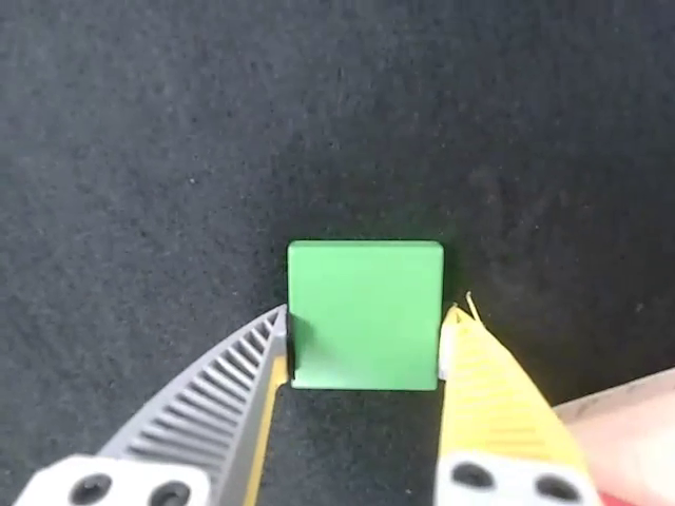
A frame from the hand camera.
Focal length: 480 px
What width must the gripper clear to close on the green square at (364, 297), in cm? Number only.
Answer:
3.3
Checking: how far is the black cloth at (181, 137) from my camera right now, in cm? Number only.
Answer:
9.9
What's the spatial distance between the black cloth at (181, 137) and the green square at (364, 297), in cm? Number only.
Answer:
5.2
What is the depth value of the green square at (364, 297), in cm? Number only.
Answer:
10.7
